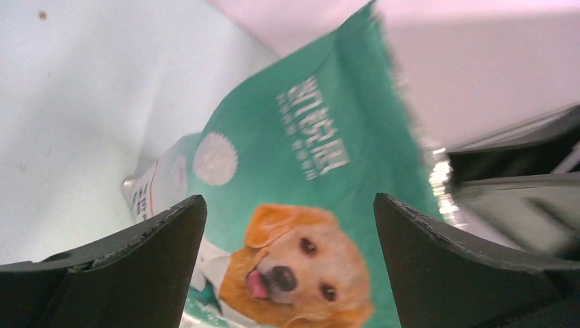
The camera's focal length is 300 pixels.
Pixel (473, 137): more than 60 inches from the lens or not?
no
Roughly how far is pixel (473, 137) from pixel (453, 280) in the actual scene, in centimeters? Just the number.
103.7
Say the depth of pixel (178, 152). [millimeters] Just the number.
269
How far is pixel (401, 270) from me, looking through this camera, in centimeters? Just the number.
11.4
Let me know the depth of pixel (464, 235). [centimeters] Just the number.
9.1
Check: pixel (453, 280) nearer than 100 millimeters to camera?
yes
